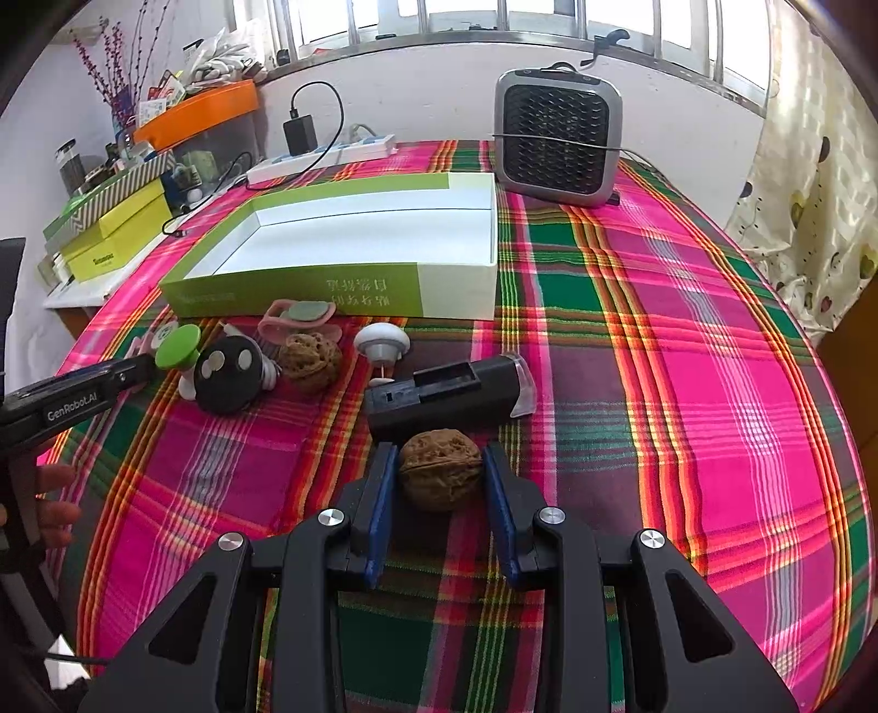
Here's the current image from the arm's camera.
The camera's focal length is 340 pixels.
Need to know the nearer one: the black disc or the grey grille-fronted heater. The black disc
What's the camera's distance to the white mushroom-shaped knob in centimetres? 14.7 cm
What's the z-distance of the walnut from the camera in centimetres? 13.8 cm
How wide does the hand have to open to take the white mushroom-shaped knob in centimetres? 2.2 cm
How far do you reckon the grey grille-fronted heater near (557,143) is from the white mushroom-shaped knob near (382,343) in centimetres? 23.8 cm
